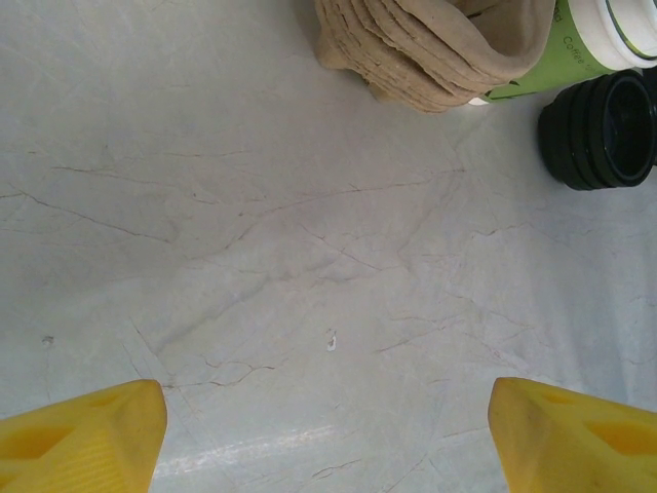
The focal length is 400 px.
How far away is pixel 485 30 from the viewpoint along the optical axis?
0.673ft

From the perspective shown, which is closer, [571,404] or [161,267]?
[571,404]

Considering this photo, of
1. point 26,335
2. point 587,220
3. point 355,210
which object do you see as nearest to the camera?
point 26,335

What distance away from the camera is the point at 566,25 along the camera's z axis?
22.1 cm

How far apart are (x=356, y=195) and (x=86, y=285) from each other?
15.0 cm

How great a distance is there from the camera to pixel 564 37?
22.7 cm

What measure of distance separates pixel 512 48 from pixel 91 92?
19.6 centimetres

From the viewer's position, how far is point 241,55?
213 millimetres

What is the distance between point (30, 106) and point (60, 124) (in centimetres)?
1.2

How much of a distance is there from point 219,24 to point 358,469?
0.259 metres

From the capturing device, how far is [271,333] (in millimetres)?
213

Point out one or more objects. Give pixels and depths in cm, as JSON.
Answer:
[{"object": "lids", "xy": [601, 128], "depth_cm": 29.3}]

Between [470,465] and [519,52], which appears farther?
[470,465]

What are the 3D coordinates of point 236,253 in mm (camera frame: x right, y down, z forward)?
(-44, 3, 206)

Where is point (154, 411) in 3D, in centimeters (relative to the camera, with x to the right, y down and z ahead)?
(-3.7, 3.6, 8.9)

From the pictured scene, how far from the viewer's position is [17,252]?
0.160 m

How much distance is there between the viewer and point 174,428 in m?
0.186

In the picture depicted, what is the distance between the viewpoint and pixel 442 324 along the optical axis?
0.903ft
